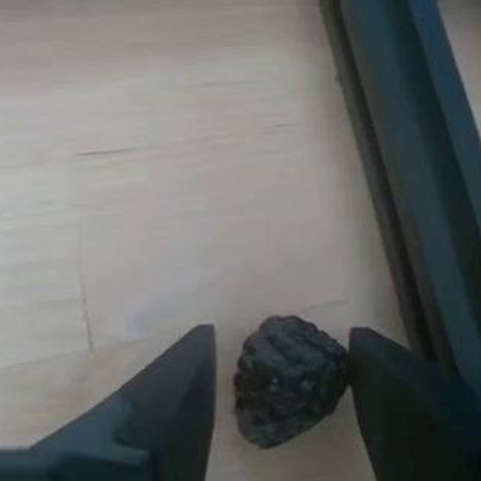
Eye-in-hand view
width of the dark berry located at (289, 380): 2.3 cm
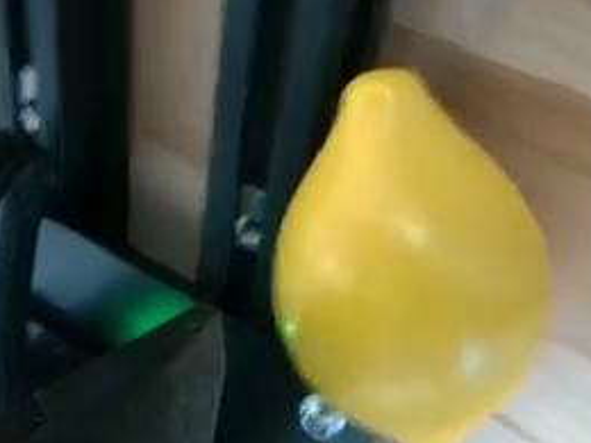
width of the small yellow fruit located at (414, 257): 4.9 cm
